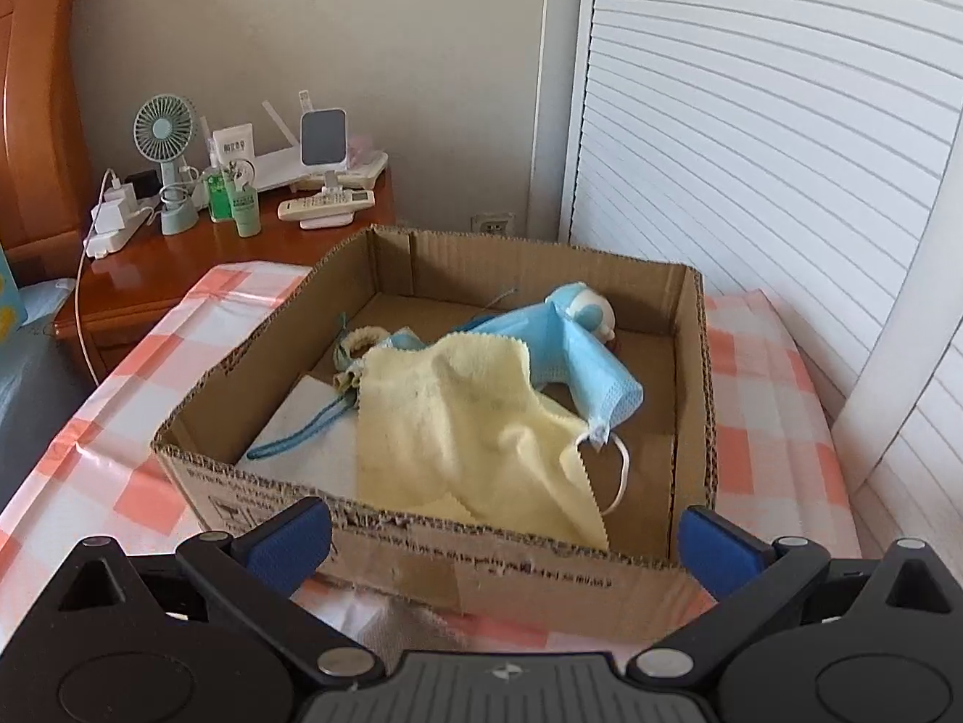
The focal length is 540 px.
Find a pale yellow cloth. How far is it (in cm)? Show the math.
Location: (468, 420)
Endpoints: (359, 407), (575, 447)
Apparent span = √((575 - 359)² + (447 - 407)²) = 220 px
Actual span ≈ 12.2 cm
Depth = focal length · actual span / apparent span = 540 · 12.2 / 220 = 29.9 cm
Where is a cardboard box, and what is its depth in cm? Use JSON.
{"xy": [453, 580], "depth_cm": 21.6}
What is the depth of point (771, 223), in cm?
45.1
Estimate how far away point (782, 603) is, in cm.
6.5
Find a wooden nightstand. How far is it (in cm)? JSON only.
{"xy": [234, 252], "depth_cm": 63.6}
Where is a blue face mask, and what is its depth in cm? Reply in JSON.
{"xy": [576, 355], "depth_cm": 31.3}
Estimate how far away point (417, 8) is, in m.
0.74
